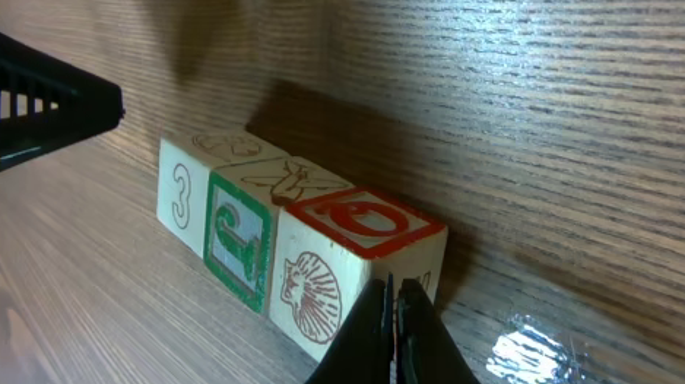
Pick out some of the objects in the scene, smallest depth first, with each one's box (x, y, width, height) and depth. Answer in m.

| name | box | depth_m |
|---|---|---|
| wooden alphabet block | [269, 188, 178, 173] | 0.101 |
| wooden alphabet block | [203, 156, 149, 156] | 0.119 |
| wooden alphabet block | [156, 131, 132, 126] | 0.138 |

